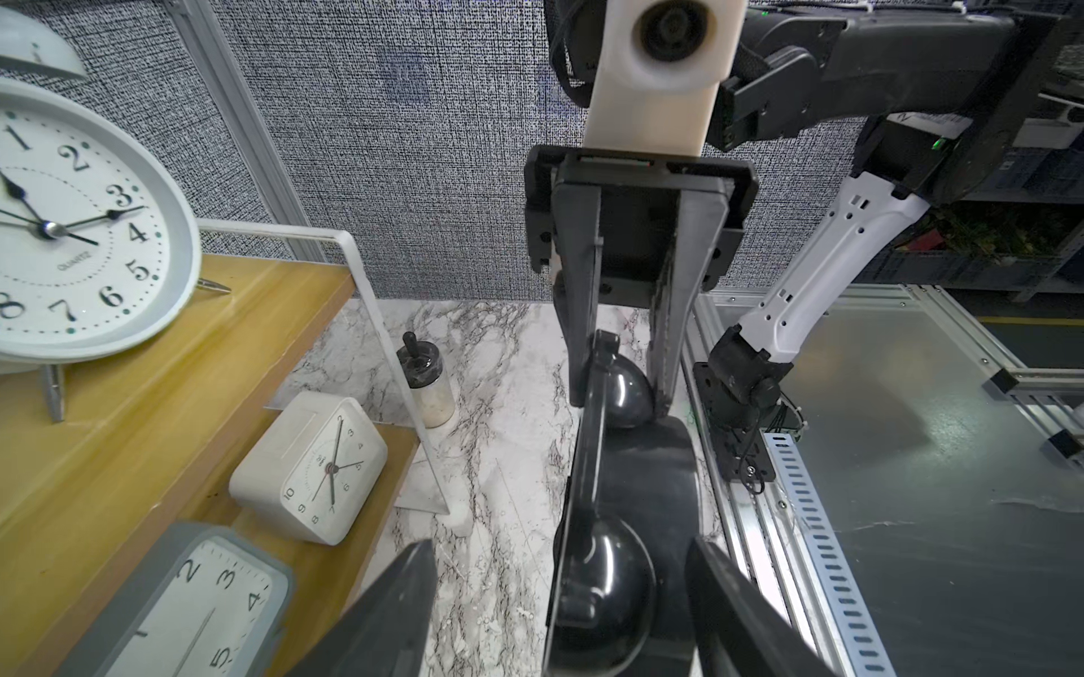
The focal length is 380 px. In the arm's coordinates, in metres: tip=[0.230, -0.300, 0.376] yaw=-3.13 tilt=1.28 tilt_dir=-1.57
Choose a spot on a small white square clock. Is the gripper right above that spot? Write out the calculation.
Small white square clock: at (306, 475)
Spot straight below the gripper: (555, 558)
Offset right in the picture: about -0.165 m
Offset up in the picture: about 0.093 m
Picture right, in the arm's axes = (cos(yaw), sin(yaw)) = (cos(-3.13), sin(-3.13)) = (-1.000, -0.012)
Picture up, in the arm's axes = (-sin(yaw), cos(yaw)) = (0.012, -1.000)
Move = offset right * picture right + offset up * picture up = -0.165 * (-1.000, -0.012) + 0.093 * (0.012, -1.000) = (0.166, -0.091) m
Goal = tip + move = (0.230, -0.300) + (0.166, -0.091) = (0.396, -0.391) m
Distance to move = sqrt(0.166^2 + (-0.091)^2) = 0.189 m
Lined up (within 0.02 m)? 0.189 >= 0.02, so no
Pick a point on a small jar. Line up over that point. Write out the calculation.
Small jar: at (419, 356)
Spot straight below the gripper: (555, 558)
Offset right in the picture: about -0.171 m
Offset up in the picture: about 0.313 m
Picture right, in the arm's axes = (cos(yaw), sin(yaw)) = (cos(-3.13), sin(-3.13)) = (-1.000, -0.012)
Picture up, in the arm's axes = (-sin(yaw), cos(yaw)) = (0.012, -1.000)
Move = offset right * picture right + offset up * picture up = -0.171 * (-1.000, -0.012) + 0.313 * (0.012, -1.000) = (0.175, -0.311) m
Goal = tip + move = (0.230, -0.300) + (0.175, -0.311) = (0.405, -0.611) m
Distance to move = sqrt(0.175^2 + (-0.311)^2) = 0.357 m
Lined up before moving (within 0.02 m)? 0.357 >= 0.02, so no
